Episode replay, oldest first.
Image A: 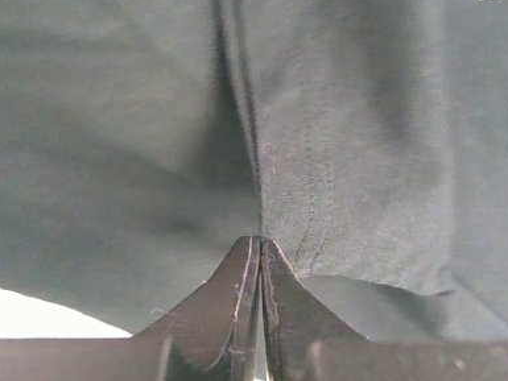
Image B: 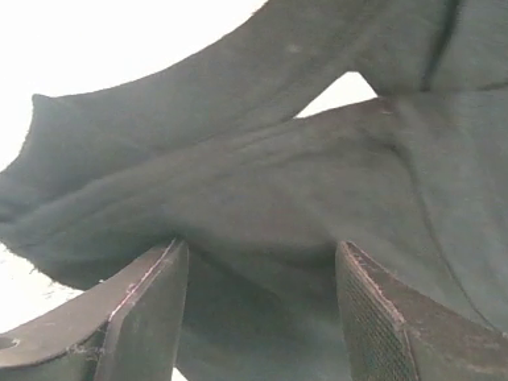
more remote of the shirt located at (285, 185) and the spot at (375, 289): shirt located at (285, 185)
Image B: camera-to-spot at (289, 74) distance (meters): 0.148
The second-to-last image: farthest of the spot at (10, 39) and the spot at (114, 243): spot at (114, 243)
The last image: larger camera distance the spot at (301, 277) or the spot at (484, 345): spot at (301, 277)
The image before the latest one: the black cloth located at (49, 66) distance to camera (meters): 0.138
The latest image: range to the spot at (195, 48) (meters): 0.149
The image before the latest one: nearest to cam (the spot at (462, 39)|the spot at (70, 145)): spot at (70, 145)
